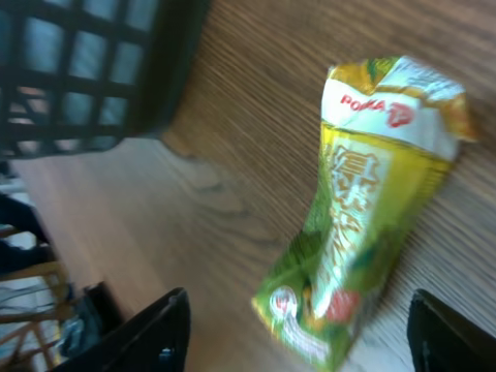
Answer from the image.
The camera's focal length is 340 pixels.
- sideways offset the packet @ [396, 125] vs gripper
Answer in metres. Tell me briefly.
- Maybe 0.038 metres right.
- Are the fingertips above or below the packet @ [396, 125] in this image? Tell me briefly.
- In the image, the fingertips are below the packet @ [396, 125].
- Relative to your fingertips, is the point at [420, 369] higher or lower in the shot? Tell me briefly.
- In the shot, the point at [420, 369] appears lower than the fingertips.
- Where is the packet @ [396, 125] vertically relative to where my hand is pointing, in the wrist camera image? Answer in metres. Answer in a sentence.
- Move 0.038 metres up.
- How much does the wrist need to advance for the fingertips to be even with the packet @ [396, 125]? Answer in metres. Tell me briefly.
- Looks like 0.056 metres.
